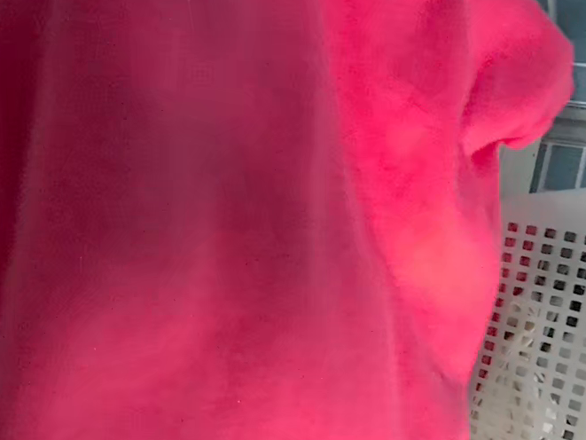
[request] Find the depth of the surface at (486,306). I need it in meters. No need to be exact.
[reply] 0.17
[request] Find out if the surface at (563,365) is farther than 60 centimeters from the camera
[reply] No.
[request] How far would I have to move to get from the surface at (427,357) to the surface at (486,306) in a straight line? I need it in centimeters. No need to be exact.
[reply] 3
